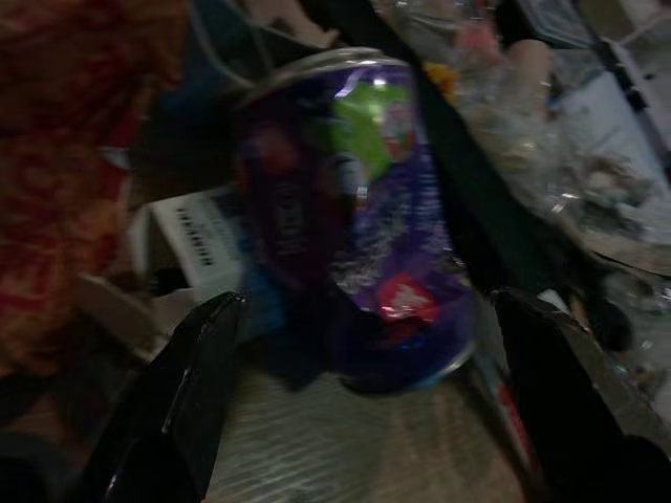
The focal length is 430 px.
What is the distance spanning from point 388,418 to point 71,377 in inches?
4.12

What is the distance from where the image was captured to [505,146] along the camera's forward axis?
0.665 feet

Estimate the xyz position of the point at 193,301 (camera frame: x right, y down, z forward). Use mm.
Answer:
(-40, 14, 121)

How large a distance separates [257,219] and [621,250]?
22.1 centimetres

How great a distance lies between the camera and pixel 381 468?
14.8cm

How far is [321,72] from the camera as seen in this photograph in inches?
4.70

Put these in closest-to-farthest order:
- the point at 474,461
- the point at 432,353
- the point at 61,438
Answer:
the point at 61,438, the point at 432,353, the point at 474,461

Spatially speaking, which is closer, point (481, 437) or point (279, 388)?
point (279, 388)

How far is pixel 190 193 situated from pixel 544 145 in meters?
0.164

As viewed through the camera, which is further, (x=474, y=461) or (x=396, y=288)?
(x=474, y=461)

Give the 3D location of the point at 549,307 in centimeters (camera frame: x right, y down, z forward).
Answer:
(4.5, 1.2, 8.9)

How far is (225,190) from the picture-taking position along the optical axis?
138mm

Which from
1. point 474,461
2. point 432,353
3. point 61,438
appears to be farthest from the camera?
point 474,461

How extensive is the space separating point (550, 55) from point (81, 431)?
1.269 ft

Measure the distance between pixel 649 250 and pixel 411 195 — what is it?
20.4 cm

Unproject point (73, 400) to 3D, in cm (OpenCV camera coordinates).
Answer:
(-6.1, 3.5, 10.0)

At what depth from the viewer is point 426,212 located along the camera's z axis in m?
0.130

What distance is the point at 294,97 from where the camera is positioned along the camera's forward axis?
0.399 feet

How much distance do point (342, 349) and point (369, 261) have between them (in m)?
0.026

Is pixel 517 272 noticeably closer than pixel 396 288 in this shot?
No

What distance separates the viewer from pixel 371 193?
0.397ft

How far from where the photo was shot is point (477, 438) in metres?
0.178

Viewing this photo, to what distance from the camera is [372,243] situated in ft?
0.395
